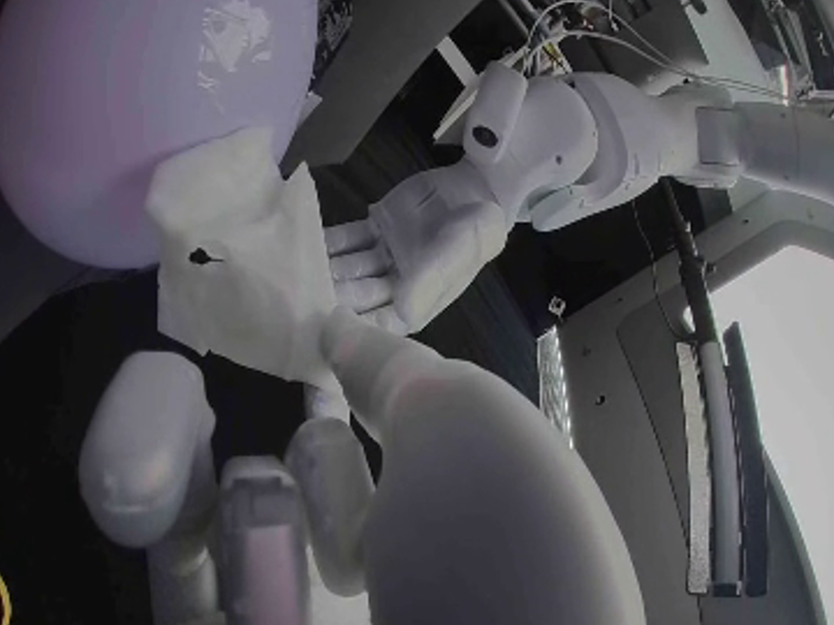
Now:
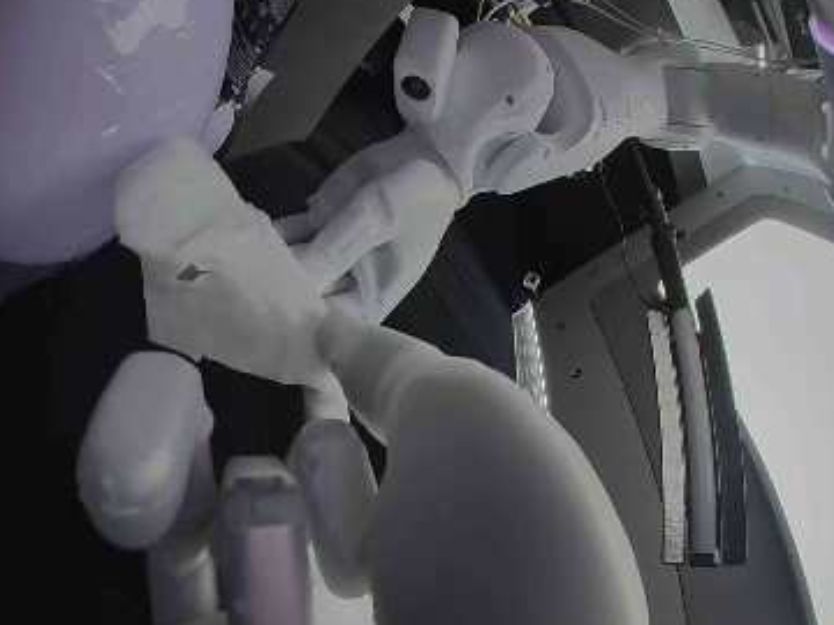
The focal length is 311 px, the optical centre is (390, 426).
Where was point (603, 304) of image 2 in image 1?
[629, 331]
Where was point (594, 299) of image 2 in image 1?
[619, 326]
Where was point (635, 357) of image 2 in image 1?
[661, 386]
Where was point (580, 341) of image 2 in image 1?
[605, 368]
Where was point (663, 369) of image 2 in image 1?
[691, 401]
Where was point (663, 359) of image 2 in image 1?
[691, 392]
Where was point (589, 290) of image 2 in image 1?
[615, 317]
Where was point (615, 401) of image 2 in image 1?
[639, 430]
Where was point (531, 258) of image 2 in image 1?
[558, 283]
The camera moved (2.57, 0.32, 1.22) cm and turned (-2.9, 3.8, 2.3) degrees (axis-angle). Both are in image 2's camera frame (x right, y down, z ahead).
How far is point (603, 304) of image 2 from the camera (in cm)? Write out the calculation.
Same point in image 1: (629, 331)
Lens distortion: too large to triangulate
Depth: about 191.3 cm
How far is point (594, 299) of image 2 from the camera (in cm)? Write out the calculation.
Same point in image 1: (619, 326)
Lens distortion: too large to triangulate
Depth: about 200.3 cm
